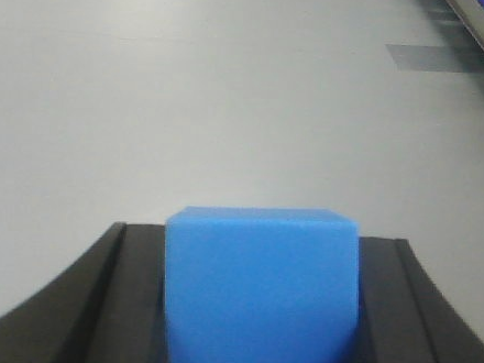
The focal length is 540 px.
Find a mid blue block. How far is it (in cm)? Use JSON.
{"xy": [262, 282], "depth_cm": 9.6}
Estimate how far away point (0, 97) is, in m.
1.45
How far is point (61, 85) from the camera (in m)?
1.52
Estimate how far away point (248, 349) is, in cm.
9.7
